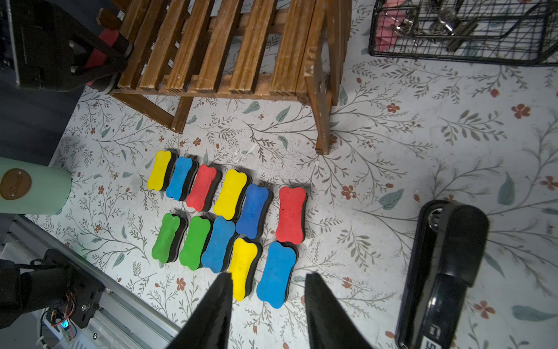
how far is the red eraser located at (289, 233) off the gripper centerline, left or right?
[A] right by 2.5 cm
[B] left by 2.5 cm
A
the blue eraser located at (272, 290) relative to the jaws, all three axes please
[A] right by 0.2 cm, then up by 15.6 cm, then forward by 10.1 cm
[B] right by 0.2 cm, then down by 15.6 cm, then forward by 10.1 cm
B
I need the approach-axis distance from the fingertips to the yellow eraser located at (229, 200).
[A] 19.2 cm
[B] 11.1 cm
A
Along the direction of approach, how far does the green eraser located at (196, 240) lie ahead of the tips?
[A] 16.7 cm
[B] 36.3 cm
A
Find the depth of the red eraser located at (289, 233).
[A] 26.3 cm
[B] 39.0 cm
A
Give the horizontal offset in the image from the fingertips to the green eraser located at (196, 240).
[A] left by 11.7 cm
[B] right by 11.7 cm
A
For alignment with the yellow eraser located at (229, 200), is a rightward move of the end effector required?
[A] Yes
[B] No
B
